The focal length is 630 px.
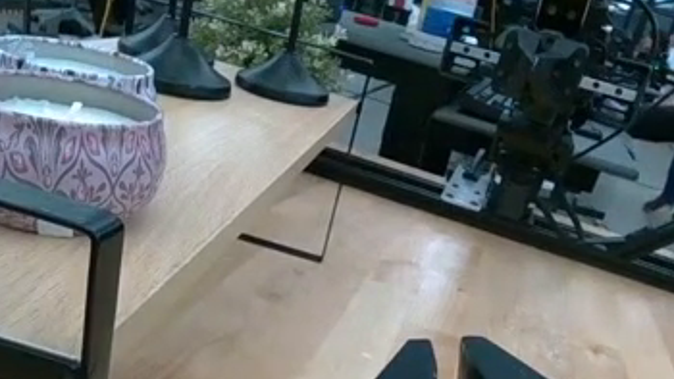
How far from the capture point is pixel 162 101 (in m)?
0.37

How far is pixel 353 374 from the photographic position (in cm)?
40.5

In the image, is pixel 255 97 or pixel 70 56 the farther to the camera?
pixel 255 97

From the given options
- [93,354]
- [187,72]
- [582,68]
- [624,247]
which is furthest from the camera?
[624,247]

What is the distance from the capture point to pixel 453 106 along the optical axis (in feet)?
3.54

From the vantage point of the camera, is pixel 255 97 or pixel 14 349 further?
pixel 255 97

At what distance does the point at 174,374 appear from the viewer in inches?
14.45

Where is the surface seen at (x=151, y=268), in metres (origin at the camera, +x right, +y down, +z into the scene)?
(-0.054, 0.024, 0.186)

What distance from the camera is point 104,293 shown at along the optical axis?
0.440ft

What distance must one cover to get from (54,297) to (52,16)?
17.311 ft

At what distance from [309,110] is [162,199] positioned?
0.22m

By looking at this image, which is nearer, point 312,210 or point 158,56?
point 158,56

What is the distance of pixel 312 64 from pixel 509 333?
1.138 feet

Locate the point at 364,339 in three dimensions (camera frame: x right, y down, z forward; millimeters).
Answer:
(21, 111, 451)

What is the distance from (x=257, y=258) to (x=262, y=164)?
247mm

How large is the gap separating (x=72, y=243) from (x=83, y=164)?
0.03 metres

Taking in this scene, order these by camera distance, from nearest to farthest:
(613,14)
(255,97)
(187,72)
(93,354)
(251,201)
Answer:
(93,354), (251,201), (187,72), (255,97), (613,14)

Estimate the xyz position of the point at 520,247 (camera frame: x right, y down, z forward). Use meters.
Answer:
(0.216, 0.068, 0.716)

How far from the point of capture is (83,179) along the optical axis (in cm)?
17.5

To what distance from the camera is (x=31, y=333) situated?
14.4cm

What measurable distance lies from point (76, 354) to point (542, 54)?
47.9cm

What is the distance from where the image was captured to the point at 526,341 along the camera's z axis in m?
0.50

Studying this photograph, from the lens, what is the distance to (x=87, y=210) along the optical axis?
0.444ft
